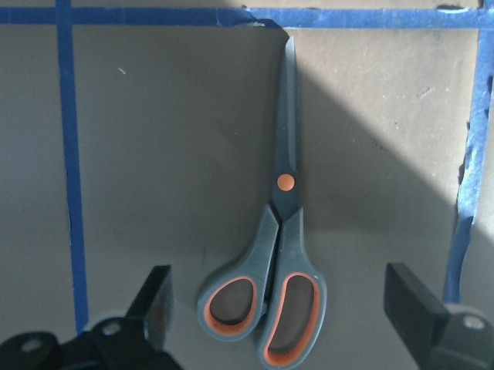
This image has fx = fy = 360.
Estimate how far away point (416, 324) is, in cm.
11.2
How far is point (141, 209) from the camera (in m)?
0.23
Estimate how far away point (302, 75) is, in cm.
20.5
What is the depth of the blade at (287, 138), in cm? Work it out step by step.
Physical span ≈ 10.4 cm
Edges: (285, 220), (290, 38)
Span in pixels = √((290 - 285)² + (220 - 38)²) = 182 px
Distance from the camera = focal length × physical span / span in pixels = 360 × 10.4 / 182 = 20.6 cm
